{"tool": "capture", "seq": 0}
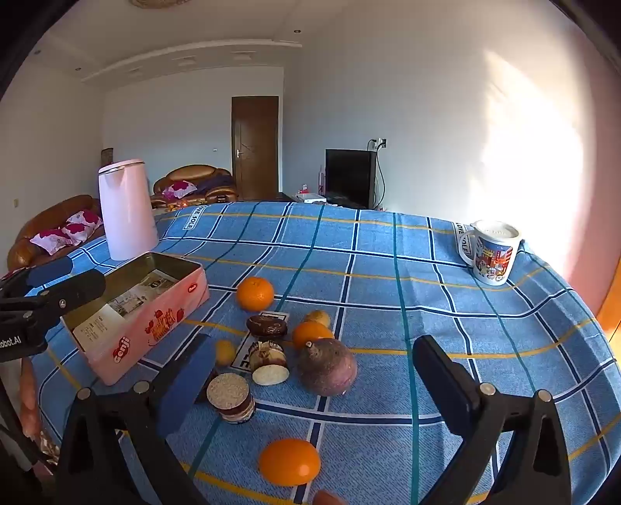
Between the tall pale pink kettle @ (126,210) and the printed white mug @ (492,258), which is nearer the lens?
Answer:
the printed white mug
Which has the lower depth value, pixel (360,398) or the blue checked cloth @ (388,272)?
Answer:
pixel (360,398)
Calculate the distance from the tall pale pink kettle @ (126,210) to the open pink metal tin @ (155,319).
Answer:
0.329 m
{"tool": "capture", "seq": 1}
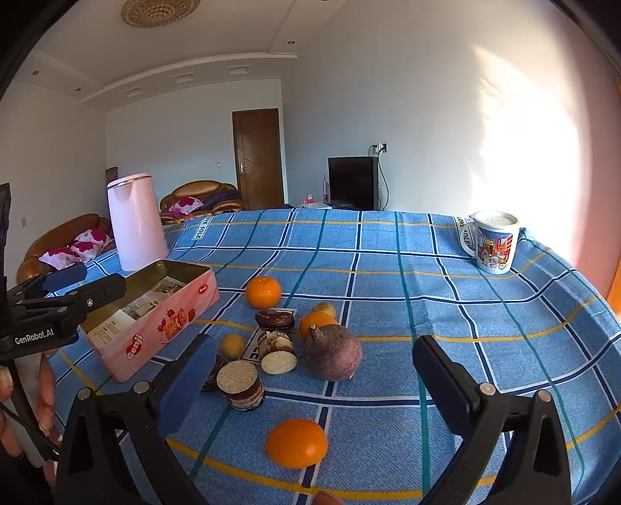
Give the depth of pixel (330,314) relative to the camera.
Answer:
0.254 m
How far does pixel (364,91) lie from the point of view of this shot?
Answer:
1.577 m
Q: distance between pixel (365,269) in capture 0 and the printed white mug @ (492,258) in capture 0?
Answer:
0.226 m
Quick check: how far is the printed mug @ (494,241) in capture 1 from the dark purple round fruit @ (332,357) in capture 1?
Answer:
0.341 m
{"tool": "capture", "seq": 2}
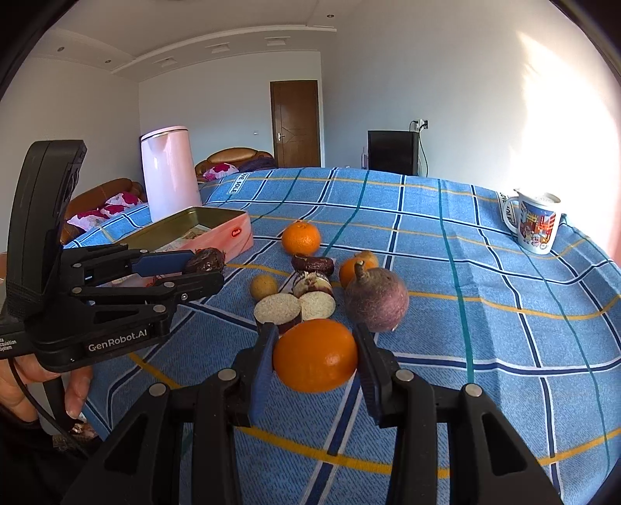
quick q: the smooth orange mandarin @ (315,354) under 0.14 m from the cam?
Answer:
yep
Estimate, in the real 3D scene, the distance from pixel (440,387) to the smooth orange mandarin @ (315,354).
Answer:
0.051 m
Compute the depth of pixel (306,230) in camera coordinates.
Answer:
0.278 m
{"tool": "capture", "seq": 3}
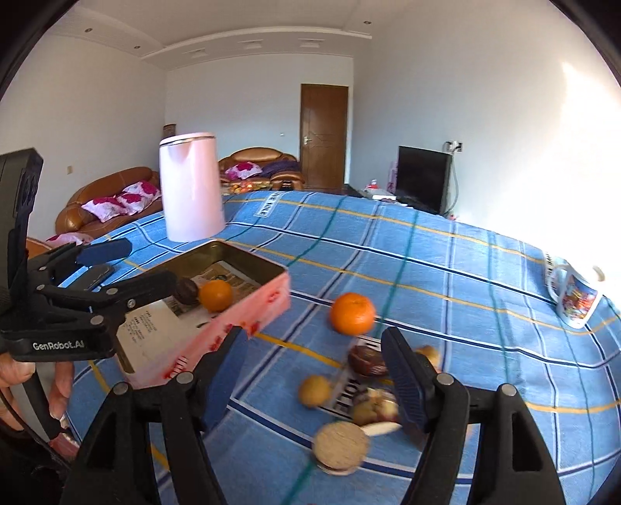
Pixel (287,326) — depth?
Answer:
0.247 m
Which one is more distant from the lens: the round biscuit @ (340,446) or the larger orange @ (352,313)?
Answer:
the larger orange
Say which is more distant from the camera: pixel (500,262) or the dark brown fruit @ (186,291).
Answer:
pixel (500,262)
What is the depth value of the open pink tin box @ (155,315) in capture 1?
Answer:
0.220 m
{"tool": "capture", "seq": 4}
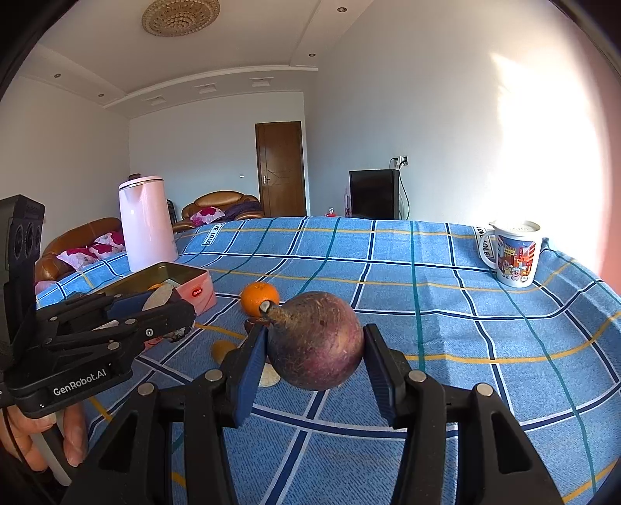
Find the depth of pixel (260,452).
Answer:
0.116 m
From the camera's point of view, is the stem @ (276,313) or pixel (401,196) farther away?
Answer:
pixel (401,196)
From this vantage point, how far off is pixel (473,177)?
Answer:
1.009 m
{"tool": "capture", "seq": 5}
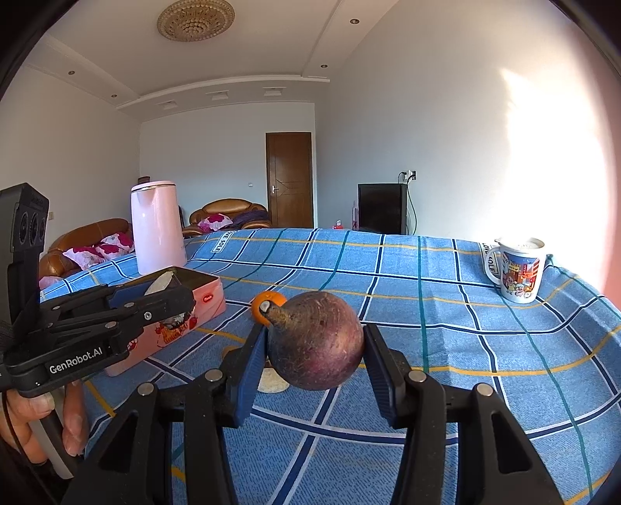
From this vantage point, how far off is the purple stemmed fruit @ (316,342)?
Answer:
0.094 m
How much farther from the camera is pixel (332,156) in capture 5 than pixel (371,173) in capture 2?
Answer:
2.841 m
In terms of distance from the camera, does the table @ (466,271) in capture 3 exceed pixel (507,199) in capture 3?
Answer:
nope
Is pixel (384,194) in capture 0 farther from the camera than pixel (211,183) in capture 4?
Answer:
nope
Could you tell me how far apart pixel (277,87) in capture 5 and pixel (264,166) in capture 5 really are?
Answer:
1.550 m
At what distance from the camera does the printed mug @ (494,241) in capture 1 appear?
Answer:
0.316 m
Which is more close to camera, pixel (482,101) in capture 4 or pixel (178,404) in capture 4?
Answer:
pixel (178,404) in capture 4
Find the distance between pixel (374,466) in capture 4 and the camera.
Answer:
0.101 m
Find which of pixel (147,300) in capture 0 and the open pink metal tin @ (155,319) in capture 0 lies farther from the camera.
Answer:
pixel (147,300) in capture 0
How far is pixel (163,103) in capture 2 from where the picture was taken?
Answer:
2.922 m
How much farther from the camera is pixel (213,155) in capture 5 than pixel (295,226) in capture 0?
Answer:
3.294 m
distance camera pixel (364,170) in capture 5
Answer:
2.399 m
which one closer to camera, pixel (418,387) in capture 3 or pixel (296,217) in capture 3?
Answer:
pixel (418,387) in capture 3
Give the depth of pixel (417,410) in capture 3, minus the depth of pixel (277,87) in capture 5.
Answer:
-3.048 m
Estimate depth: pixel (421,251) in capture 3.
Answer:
0.377 m
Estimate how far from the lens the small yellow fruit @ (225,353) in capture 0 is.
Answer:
0.202 m
